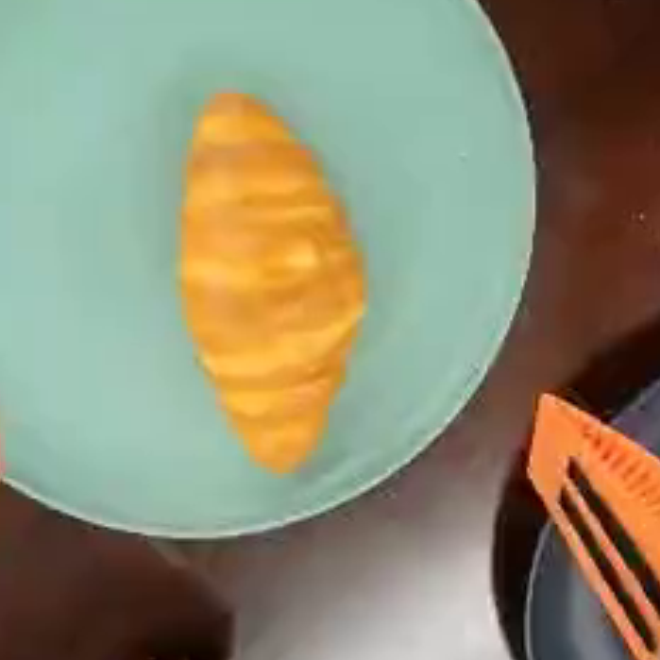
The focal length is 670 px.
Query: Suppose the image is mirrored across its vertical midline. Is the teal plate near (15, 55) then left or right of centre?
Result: right
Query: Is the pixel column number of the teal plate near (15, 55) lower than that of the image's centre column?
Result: yes
